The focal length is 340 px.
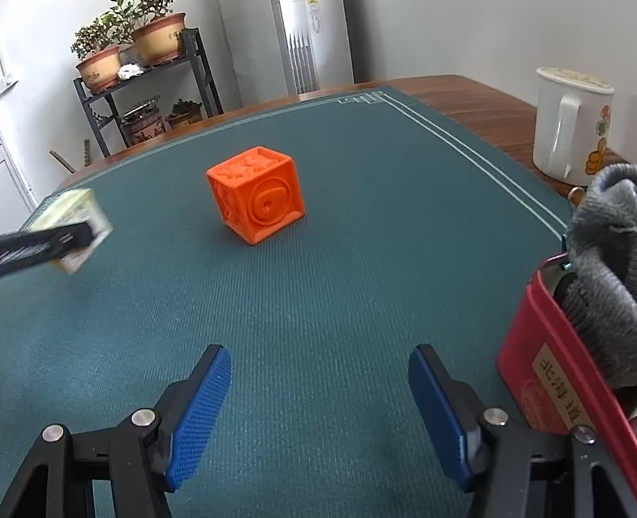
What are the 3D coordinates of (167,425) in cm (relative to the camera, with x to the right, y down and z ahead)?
(-3.8, 4.2, 7.0)

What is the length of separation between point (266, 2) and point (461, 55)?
30.88 inches

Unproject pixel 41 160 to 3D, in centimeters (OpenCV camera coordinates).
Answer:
(-178.7, -64.3, 153.9)

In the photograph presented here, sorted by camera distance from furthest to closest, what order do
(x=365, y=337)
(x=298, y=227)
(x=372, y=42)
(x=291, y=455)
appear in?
(x=372, y=42) → (x=298, y=227) → (x=365, y=337) → (x=291, y=455)

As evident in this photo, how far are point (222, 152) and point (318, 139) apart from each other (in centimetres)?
13.8

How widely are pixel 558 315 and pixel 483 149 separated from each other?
0.28 meters

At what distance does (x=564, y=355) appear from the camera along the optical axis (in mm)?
88

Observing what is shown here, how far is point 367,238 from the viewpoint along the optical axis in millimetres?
239

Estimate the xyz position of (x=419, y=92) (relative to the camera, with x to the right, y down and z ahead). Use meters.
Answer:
(0.181, -0.298, 0.528)

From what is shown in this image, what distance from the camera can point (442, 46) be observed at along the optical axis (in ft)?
2.21

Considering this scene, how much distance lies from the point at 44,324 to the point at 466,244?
365 mm

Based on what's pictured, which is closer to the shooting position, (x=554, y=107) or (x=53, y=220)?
(x=53, y=220)

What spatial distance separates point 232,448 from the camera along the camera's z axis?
0.451ft

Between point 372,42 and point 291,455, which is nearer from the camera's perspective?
point 291,455

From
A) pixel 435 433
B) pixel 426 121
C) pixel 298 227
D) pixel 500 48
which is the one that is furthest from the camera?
pixel 500 48

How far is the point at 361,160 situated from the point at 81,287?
311 mm

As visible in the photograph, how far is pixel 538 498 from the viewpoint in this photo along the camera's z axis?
9.0 centimetres

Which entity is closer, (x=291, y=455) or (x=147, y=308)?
(x=291, y=455)

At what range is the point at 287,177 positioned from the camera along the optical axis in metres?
0.25

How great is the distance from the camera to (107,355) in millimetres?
193

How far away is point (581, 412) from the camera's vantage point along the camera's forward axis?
78mm

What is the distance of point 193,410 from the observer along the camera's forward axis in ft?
0.27

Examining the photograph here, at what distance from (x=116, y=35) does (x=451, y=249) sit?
175.5 centimetres
